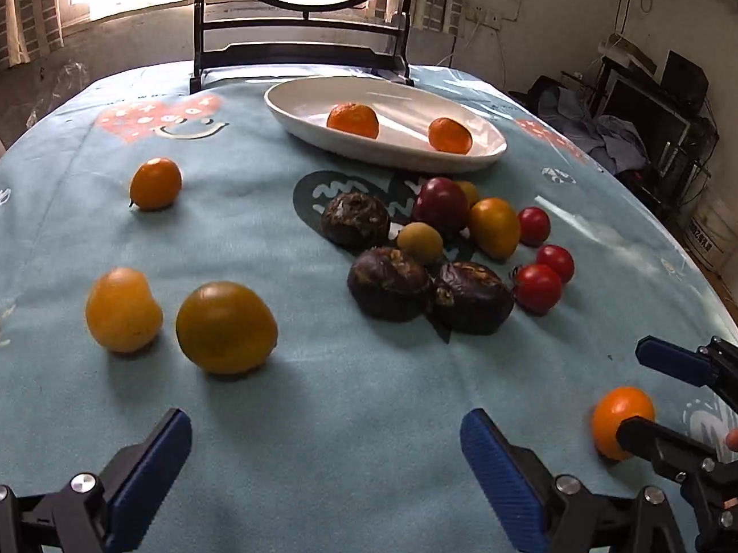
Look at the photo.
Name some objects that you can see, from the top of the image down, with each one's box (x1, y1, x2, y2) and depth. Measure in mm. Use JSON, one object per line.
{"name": "white oval plate", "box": [265, 76, 507, 175], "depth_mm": 346}
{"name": "orange tangerine", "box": [326, 103, 379, 139], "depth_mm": 260}
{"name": "small yellow fruit", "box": [129, 157, 182, 211], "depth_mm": 205}
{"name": "red cherry tomato", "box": [411, 178, 469, 233], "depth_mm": 207}
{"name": "dark brown dried fruit", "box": [322, 192, 391, 250], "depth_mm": 198}
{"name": "small yellow fruit", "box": [468, 198, 520, 262], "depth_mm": 203}
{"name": "red cherry tomato", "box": [518, 207, 551, 247], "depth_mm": 224}
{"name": "small yellow fruit", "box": [396, 222, 443, 265], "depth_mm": 194}
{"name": "red cherry tomato", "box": [535, 245, 575, 284], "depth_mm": 198}
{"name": "dark brown dried fruit", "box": [347, 247, 430, 321], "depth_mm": 162}
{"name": "dark brown dried fruit", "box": [432, 262, 514, 335], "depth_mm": 162}
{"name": "red cherry tomato", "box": [513, 263, 562, 315], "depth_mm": 178}
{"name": "small yellow fruit", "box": [85, 268, 163, 353], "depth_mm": 130}
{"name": "small yellow fruit", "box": [175, 282, 278, 375], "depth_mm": 128}

